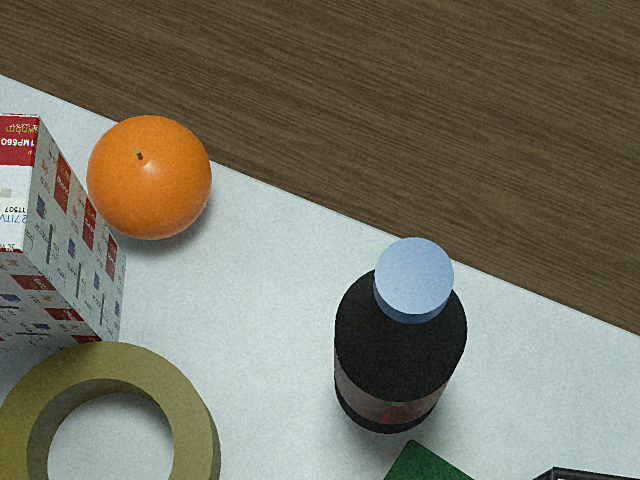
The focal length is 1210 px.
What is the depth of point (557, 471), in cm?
54.6
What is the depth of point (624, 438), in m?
0.666
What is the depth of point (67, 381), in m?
0.627
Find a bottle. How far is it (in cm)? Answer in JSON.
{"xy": [398, 337], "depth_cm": 49.2}
